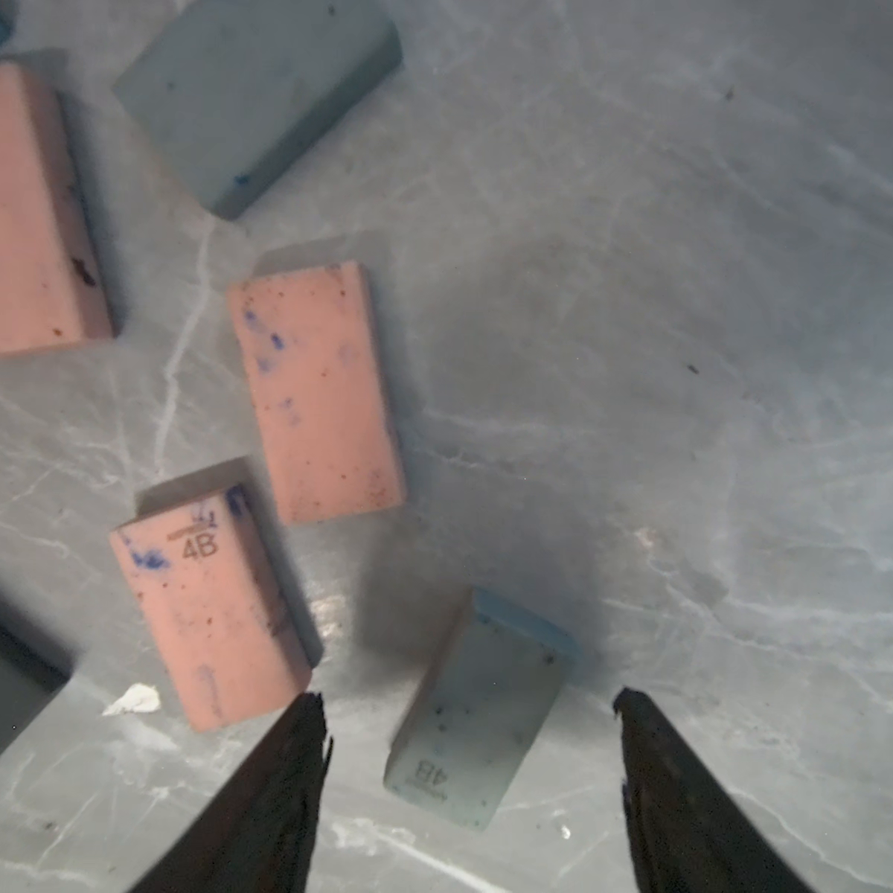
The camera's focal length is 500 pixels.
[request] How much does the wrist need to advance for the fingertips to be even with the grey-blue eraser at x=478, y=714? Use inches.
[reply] 0.3
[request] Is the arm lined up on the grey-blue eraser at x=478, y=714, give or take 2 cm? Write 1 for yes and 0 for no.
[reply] 1
